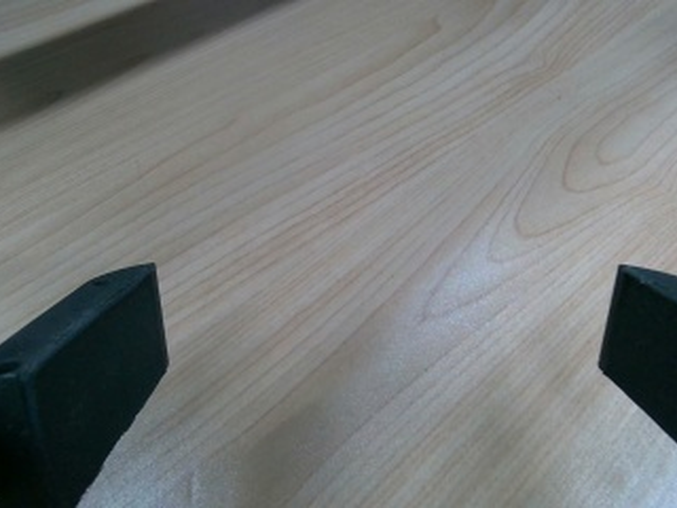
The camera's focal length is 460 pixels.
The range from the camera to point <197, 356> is 167 mm.
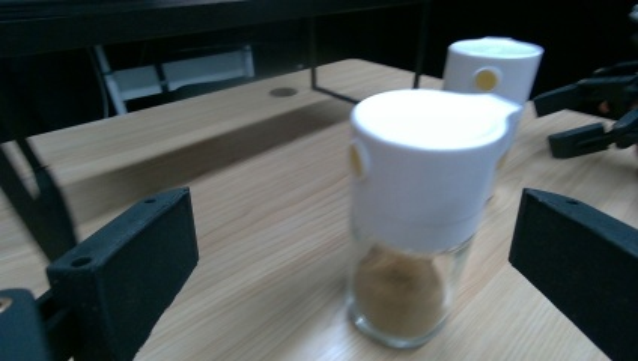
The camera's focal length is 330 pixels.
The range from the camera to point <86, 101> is 1522 mm.
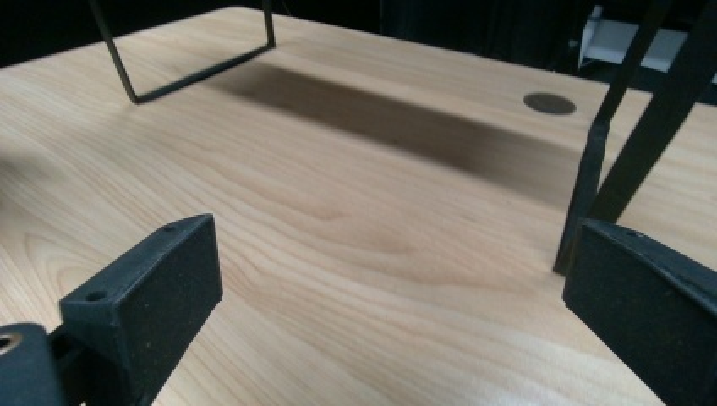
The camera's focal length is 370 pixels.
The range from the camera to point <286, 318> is 154 mm.
